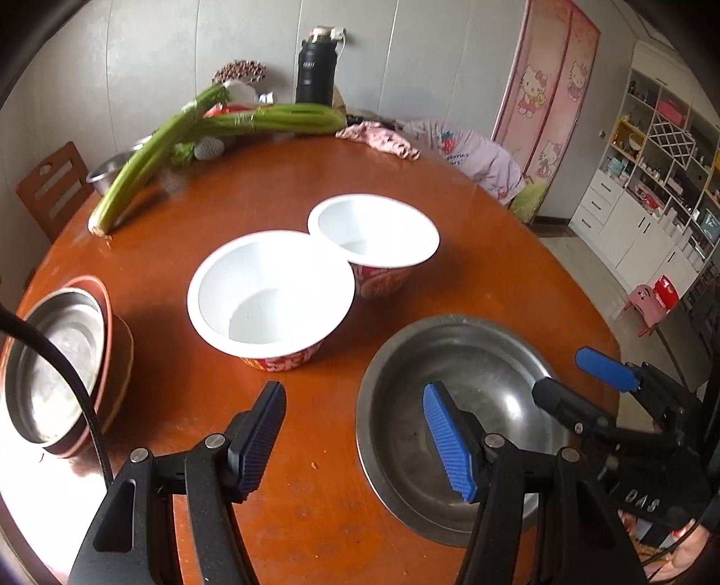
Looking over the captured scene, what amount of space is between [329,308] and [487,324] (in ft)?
0.358

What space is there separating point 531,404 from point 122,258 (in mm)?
444

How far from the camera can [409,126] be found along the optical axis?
951 millimetres

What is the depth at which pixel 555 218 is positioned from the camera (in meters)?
2.105

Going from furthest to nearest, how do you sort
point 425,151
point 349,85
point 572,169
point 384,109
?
point 572,169, point 384,109, point 349,85, point 425,151

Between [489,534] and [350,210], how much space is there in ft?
0.852

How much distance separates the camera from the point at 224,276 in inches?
7.31

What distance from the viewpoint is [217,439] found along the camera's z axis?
73 mm

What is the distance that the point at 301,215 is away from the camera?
315 mm

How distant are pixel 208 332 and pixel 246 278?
0.076 metres

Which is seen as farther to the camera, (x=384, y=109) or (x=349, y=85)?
(x=384, y=109)

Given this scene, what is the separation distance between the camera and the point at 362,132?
51.3cm

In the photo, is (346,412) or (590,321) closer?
(346,412)

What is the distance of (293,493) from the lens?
13.8 cm

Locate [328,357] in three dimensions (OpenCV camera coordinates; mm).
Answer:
(-21, 31, 201)

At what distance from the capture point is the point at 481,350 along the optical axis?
0.595 ft

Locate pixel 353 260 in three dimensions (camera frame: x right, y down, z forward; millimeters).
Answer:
(-2, -38, 188)

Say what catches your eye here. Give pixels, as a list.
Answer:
- table (278, 450)
